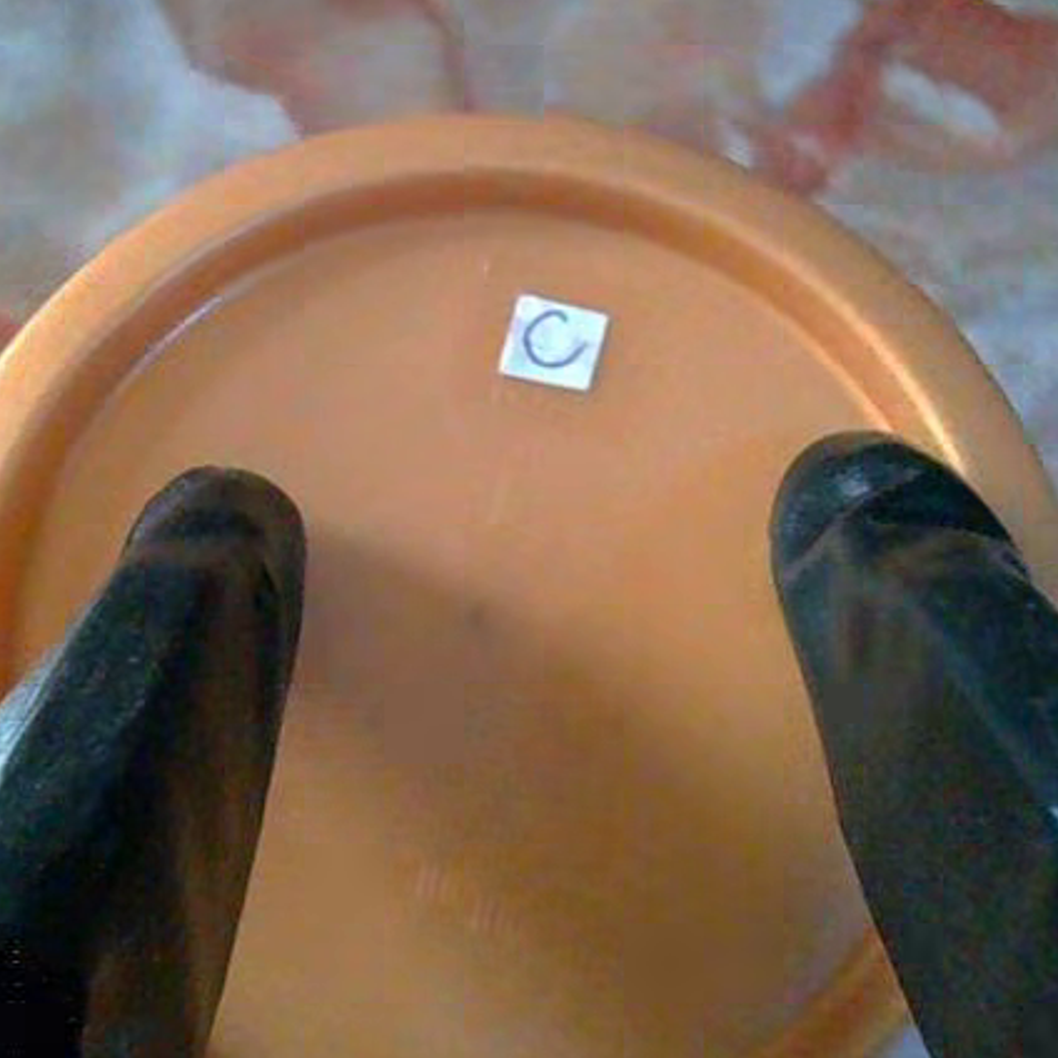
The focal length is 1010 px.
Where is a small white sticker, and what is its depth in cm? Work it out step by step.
Pixel: (557, 343)
Edge pixels: (508, 333), (601, 354)
Apparent size = √((601 - 508)² + (354 - 333)²) = 95 px
Actual size ≈ 1.2 cm
Distance from the camera = focal length × actual size / apparent size = 1010 × 1.2 / 95 = 12.8 cm
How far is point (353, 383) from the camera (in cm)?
12.3
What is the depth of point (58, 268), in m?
0.19
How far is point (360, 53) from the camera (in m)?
0.21
